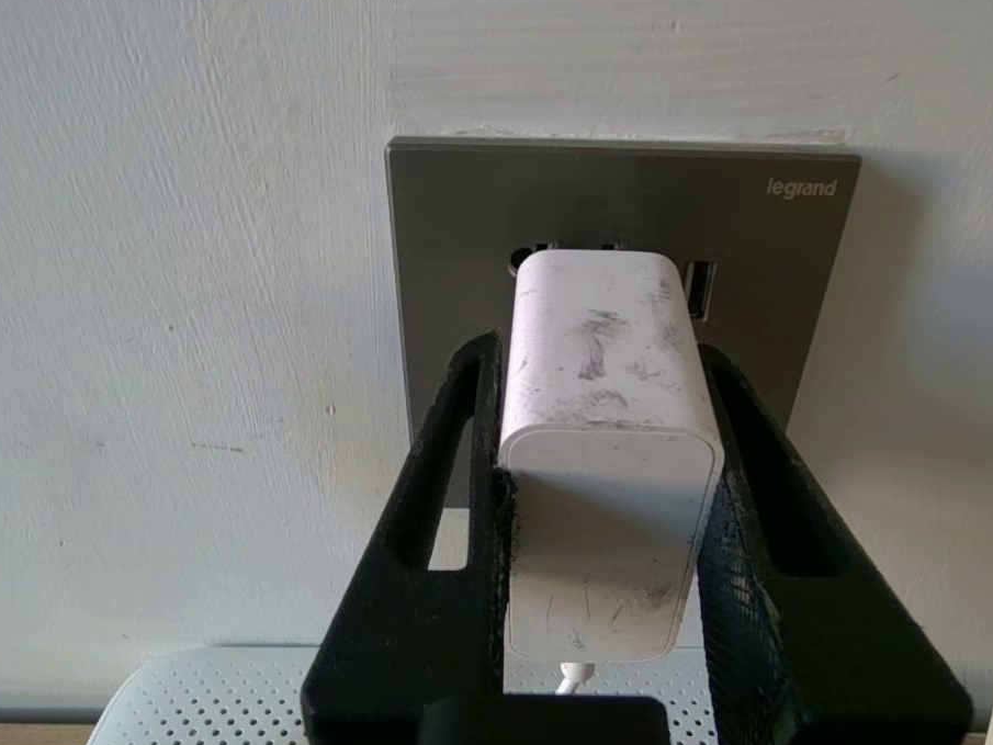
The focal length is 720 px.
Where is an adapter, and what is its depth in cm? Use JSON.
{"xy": [607, 447], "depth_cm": 9.4}
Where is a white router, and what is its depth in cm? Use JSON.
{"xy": [201, 699], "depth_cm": 20.2}
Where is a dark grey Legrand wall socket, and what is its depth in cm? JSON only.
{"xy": [758, 236], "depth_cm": 13.9}
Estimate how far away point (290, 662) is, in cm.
21.1
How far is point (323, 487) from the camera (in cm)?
18.3
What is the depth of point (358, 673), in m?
0.069
